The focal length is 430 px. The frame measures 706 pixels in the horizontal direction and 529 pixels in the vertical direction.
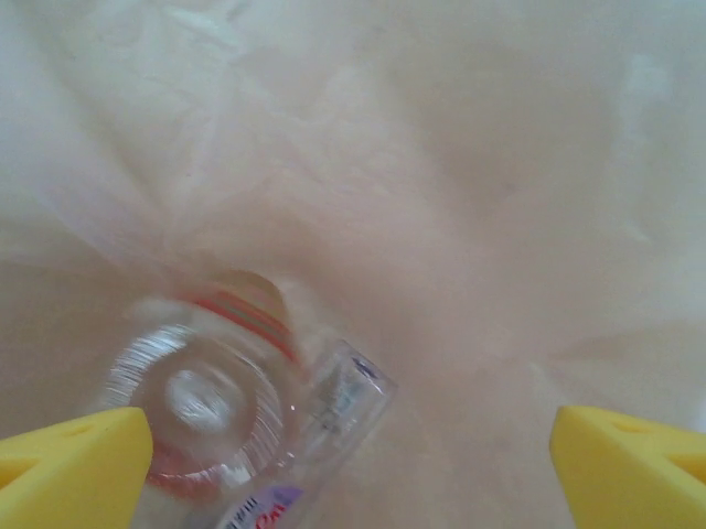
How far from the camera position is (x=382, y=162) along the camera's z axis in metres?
0.147

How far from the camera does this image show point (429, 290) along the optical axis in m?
0.163

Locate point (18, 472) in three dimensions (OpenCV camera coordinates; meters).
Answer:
(-0.053, 0.033, 0.069)

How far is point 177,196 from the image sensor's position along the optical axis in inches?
6.18

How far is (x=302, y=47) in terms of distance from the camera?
0.118 m

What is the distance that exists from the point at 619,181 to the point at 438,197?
0.056 m

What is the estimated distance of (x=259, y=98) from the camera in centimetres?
13.5

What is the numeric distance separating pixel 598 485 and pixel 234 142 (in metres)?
0.137

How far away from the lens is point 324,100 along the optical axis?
0.133 metres

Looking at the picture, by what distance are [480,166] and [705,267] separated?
0.196ft

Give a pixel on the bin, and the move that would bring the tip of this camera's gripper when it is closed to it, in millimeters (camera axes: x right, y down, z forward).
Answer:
[496,165], offset (42, -64, 31)

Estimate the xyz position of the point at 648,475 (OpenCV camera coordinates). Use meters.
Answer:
(0.045, 0.032, 0.065)

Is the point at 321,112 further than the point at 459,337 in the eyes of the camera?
No

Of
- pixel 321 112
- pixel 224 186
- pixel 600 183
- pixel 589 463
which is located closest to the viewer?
pixel 589 463

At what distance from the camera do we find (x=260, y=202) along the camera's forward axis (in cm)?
16.4

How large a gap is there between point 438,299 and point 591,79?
0.089 m

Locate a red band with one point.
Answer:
(250, 316)

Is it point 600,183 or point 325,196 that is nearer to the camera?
point 600,183

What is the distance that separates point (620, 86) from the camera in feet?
0.298
